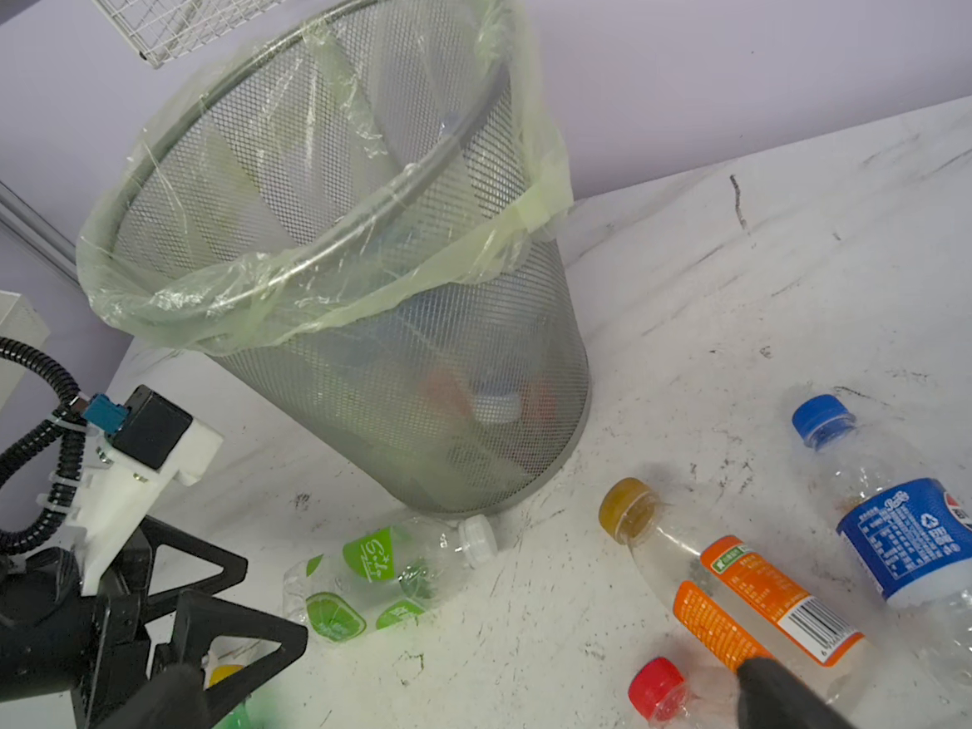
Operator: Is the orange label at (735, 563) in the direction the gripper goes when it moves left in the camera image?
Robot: no
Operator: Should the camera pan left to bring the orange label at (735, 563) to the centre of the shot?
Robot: no
